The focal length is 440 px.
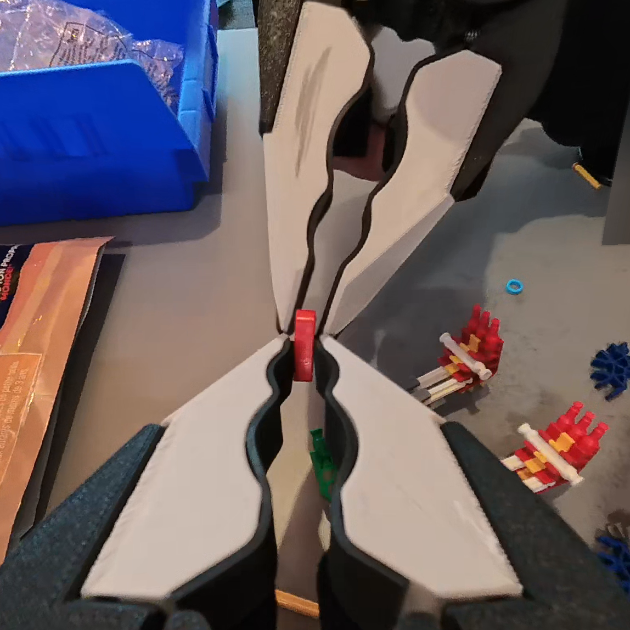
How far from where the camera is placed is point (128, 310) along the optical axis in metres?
0.28

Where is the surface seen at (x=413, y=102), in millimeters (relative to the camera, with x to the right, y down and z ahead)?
(31, -64, 152)

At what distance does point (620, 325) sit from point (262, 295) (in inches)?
8.31

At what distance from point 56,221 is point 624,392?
375 millimetres

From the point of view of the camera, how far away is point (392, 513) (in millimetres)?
70

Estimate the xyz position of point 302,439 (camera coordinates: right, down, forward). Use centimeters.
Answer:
(-0.6, 6.8, 22.6)

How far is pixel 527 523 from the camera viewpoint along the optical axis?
0.07 meters

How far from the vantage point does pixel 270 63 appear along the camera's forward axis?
155mm

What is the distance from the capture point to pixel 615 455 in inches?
8.47

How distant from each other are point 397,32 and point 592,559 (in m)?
0.17

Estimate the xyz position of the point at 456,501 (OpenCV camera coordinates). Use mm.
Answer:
(25, 33, 73)

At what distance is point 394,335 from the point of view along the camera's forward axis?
0.26 metres

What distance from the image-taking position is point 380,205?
15.1 centimetres

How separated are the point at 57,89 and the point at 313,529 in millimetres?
253

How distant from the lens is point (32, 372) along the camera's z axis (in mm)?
229

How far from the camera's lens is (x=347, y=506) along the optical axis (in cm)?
7.1
